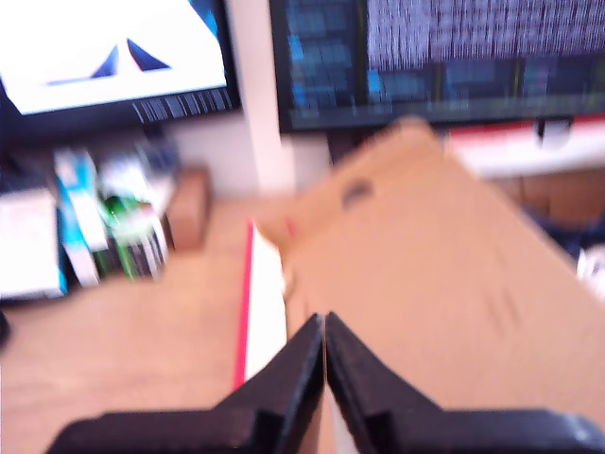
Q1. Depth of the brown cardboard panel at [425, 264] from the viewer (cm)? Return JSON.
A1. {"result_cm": 31.6}

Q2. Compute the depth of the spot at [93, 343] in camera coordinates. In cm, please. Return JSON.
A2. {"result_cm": 38.5}

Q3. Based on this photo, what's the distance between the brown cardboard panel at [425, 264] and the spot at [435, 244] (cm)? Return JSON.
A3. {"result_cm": 2.0}

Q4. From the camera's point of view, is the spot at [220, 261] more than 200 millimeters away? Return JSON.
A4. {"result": true}

